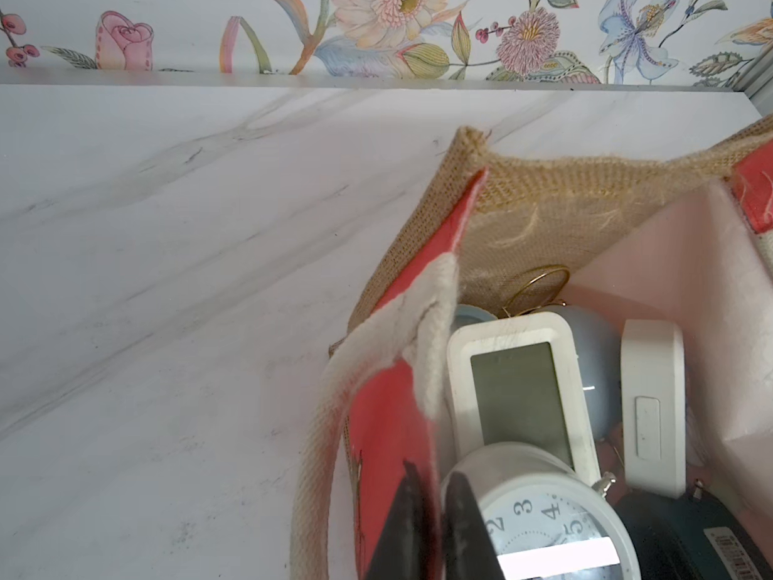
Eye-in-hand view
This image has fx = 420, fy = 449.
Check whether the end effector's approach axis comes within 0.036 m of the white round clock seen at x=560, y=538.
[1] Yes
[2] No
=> [2] No
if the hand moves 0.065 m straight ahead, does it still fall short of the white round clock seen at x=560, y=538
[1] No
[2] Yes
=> [1] No
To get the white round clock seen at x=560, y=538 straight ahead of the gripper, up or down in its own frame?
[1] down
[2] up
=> [1] down
